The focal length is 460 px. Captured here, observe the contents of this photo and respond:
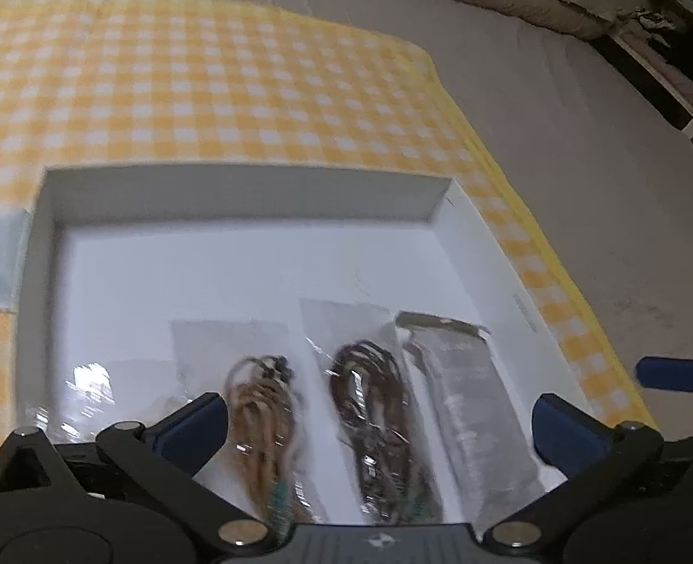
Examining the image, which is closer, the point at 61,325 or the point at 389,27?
the point at 61,325

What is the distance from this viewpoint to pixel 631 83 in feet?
3.855

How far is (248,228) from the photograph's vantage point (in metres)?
0.332

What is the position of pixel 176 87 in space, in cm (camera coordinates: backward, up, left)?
(-40.9, 19.2, 17.1)

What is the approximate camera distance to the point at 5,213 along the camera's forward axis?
265 mm

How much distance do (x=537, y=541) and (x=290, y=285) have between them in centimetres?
27.0

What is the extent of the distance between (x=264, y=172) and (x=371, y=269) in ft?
0.355

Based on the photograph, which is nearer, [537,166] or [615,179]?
[537,166]

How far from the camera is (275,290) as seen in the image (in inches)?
12.13

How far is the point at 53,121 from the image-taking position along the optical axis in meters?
0.330

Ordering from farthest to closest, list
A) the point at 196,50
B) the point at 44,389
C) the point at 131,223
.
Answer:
the point at 196,50 > the point at 131,223 > the point at 44,389

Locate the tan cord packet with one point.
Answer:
(263, 420)

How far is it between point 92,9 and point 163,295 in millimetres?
441

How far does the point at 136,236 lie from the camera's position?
11.53 inches

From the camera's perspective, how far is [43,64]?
0.367 metres

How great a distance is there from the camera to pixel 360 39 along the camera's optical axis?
0.616 m

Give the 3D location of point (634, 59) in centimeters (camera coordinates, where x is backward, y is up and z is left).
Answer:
(-115.6, 73.0, -91.2)

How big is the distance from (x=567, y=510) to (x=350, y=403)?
19.8 centimetres
